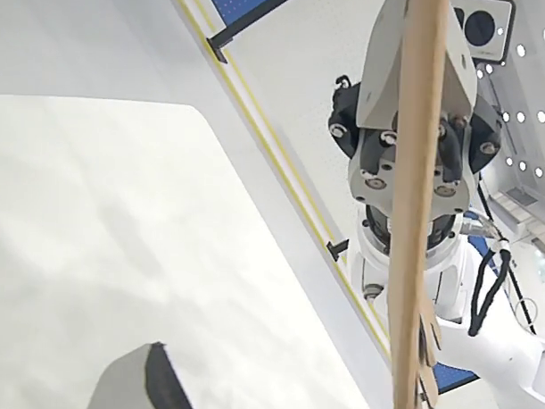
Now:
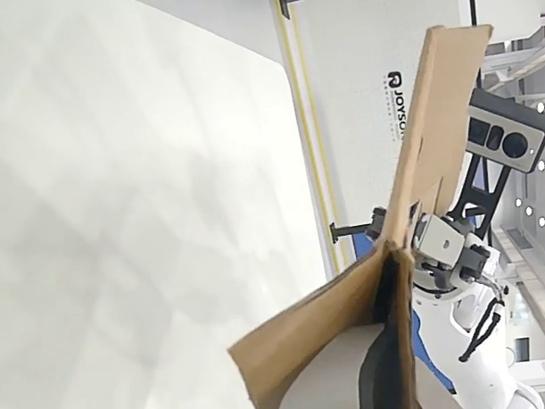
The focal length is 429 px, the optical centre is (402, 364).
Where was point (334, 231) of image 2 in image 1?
[333, 249]
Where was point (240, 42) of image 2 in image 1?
[186, 101]
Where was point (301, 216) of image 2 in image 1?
[260, 248]
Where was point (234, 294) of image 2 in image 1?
[190, 353]
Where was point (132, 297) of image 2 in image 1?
[47, 398]
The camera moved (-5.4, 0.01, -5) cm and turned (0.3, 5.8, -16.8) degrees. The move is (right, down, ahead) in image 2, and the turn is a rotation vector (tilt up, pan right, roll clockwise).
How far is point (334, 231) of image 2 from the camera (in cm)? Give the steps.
Match in image 1: (333, 249)
Lens distortion: small
Corrected for the turn = (333, 249) rotated by (-0.3, -5.8, 16.8) degrees = (325, 228)
Parallax in x = 325 - 334 = -9 px, too small to triangulate
Estimated depth: about 308.6 cm
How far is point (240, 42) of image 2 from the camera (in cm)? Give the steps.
Match in image 1: (186, 101)
Lens distortion: too large to triangulate
Estimated depth: about 189.3 cm
